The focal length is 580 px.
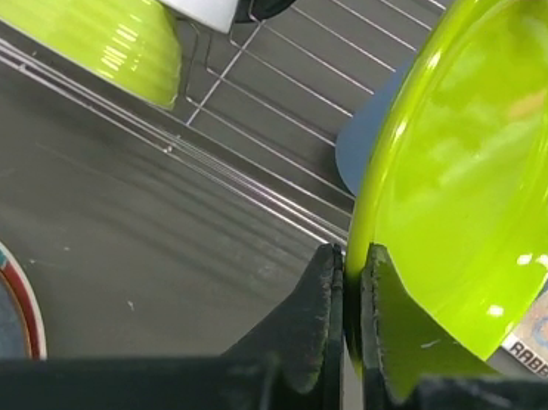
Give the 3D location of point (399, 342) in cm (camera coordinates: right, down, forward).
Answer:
(1.8, 2.0, 8.3)

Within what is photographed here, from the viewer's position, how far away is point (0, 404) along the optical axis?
3.6 cm

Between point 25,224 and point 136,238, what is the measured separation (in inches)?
2.65

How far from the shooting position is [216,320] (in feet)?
1.271

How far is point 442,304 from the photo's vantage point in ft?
0.640

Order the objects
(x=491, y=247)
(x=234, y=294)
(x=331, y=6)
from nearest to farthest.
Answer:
1. (x=491, y=247)
2. (x=234, y=294)
3. (x=331, y=6)

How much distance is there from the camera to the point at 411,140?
15.6 cm

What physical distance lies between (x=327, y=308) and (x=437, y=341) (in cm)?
2.2

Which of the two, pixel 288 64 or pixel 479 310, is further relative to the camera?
pixel 288 64

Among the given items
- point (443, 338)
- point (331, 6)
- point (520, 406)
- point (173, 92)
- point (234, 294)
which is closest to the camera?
point (520, 406)

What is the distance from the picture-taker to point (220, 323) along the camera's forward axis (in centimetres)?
38.7

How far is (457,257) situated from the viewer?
19.4cm

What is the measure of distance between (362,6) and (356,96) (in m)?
0.093

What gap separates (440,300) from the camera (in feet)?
0.636

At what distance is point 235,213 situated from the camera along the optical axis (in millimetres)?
415

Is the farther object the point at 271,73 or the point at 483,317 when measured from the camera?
the point at 271,73

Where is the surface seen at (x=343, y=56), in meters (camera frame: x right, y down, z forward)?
(0.058, -0.124, 0.476)

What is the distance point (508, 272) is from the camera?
206 millimetres

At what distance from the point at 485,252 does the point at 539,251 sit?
0.023 meters

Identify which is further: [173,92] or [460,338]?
[173,92]

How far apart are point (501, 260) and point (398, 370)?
0.498 feet

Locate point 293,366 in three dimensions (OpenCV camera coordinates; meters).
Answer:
(0.003, 0.021, 0.076)

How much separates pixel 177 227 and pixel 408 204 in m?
0.261
